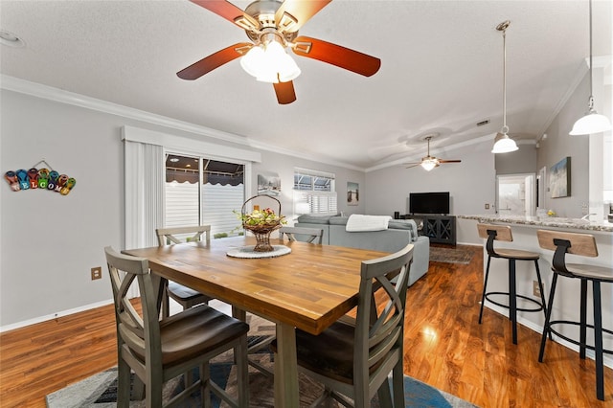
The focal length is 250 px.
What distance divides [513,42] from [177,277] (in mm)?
3400

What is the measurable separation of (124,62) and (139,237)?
1.87 m

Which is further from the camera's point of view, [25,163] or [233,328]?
[25,163]

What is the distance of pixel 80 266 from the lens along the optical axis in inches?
105

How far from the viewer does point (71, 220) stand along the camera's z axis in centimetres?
260

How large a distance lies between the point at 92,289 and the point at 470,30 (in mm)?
4500

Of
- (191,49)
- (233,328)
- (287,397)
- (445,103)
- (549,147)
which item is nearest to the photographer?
(287,397)

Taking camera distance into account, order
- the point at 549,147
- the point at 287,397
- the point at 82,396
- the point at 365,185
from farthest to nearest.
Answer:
the point at 365,185, the point at 549,147, the point at 82,396, the point at 287,397

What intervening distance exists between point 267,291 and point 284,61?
3.58 ft

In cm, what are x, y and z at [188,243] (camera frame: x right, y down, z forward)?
(-101, 34, 214)

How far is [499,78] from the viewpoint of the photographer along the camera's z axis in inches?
121

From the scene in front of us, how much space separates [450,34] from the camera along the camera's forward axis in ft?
7.07

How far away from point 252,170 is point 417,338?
3.52 metres

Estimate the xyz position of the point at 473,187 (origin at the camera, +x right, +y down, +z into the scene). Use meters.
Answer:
(4.42, -0.44, 6.61)

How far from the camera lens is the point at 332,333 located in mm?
1158

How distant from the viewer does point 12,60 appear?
205cm

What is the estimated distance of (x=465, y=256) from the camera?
209 inches

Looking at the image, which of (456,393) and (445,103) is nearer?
(456,393)

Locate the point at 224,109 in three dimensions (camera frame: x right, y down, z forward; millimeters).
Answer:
(-1057, -1218, 3230)

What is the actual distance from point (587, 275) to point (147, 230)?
13.1 feet

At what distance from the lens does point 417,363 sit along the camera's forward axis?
1.81 metres

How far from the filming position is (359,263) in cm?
135

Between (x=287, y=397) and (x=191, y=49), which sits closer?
(x=287, y=397)
